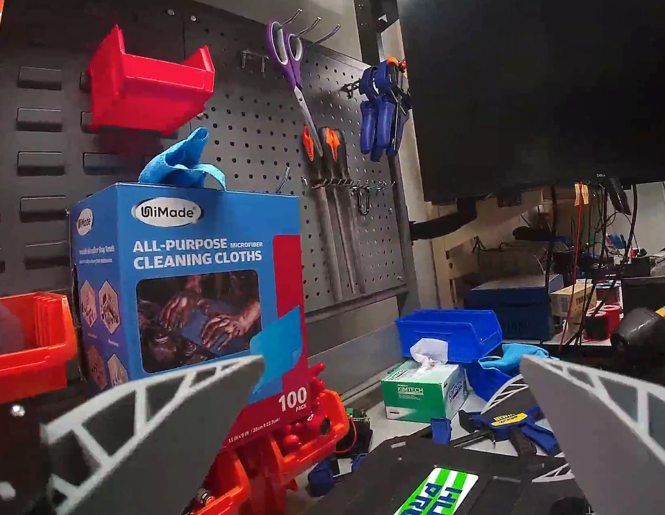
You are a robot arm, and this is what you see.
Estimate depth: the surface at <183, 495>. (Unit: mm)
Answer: 80 millimetres.
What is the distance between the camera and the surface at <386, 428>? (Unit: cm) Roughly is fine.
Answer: 67 centimetres.
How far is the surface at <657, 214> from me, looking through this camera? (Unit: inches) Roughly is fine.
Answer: 71 inches.
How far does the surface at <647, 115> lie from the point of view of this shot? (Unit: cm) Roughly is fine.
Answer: 56 centimetres.
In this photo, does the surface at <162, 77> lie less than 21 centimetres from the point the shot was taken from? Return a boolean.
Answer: False
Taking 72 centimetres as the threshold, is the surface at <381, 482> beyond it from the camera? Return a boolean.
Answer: False
